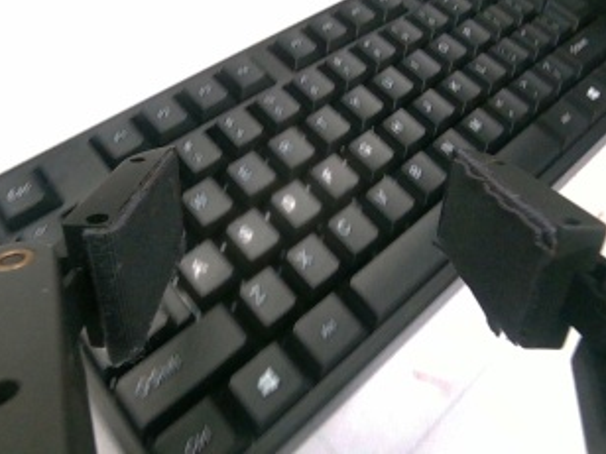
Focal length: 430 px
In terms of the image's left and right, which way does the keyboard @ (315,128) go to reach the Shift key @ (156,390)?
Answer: left
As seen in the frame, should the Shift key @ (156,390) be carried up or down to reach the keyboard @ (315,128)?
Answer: up
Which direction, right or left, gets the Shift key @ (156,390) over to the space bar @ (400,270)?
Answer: right
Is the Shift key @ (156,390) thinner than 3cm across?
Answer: yes
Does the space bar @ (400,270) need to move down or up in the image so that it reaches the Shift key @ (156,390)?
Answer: down
